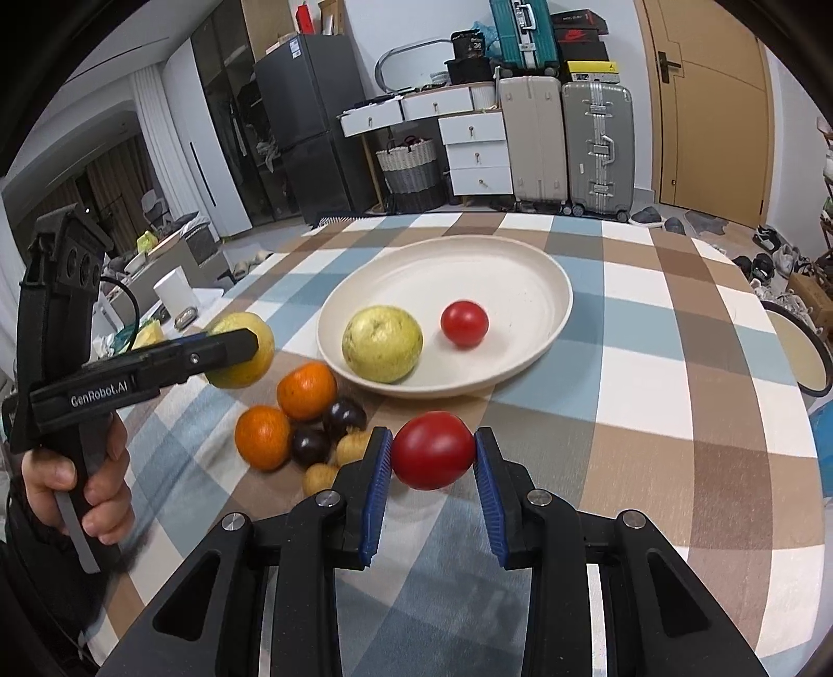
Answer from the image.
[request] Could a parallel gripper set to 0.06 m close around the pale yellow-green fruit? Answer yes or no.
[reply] Yes
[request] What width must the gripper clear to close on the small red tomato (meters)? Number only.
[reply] 0.033
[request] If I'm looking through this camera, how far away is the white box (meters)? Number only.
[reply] 0.588
